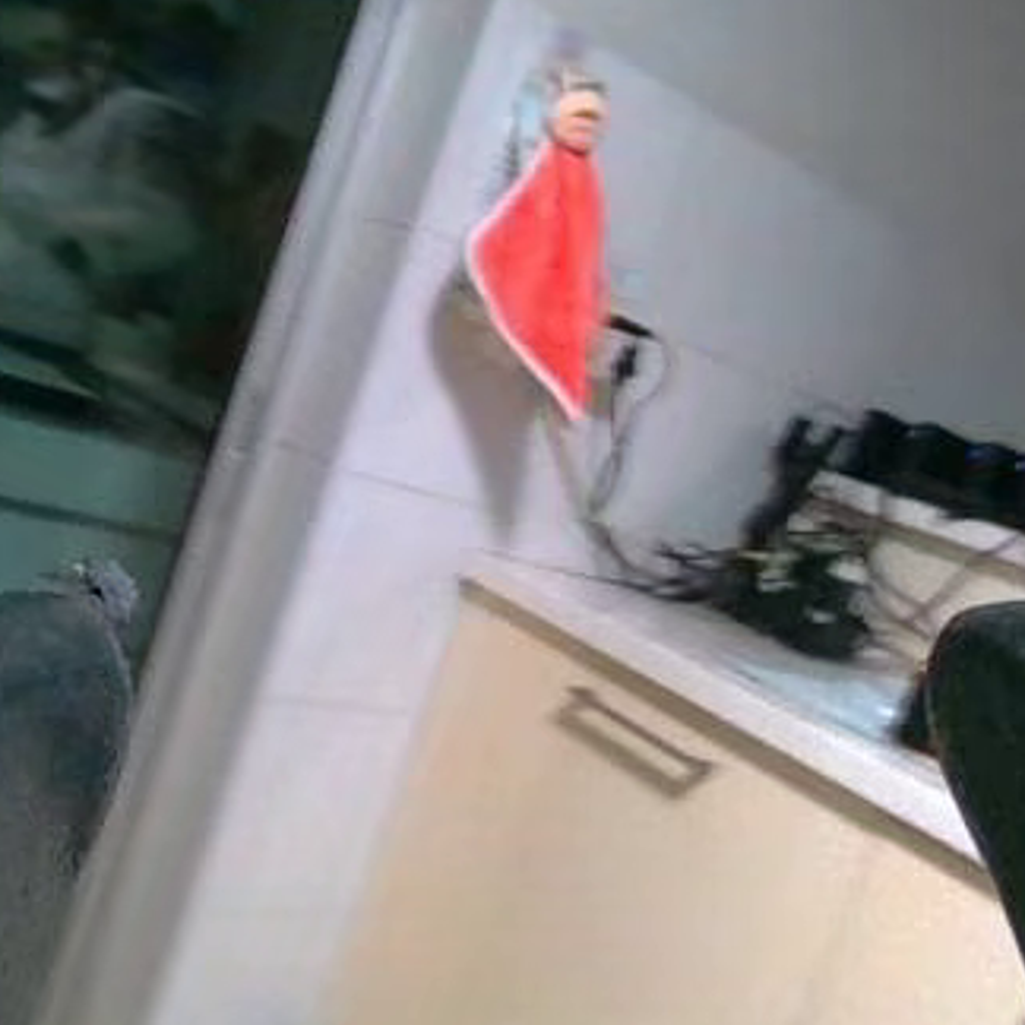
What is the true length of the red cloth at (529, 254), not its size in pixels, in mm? Approximately 192mm
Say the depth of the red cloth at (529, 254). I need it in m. Approximately 1.141m
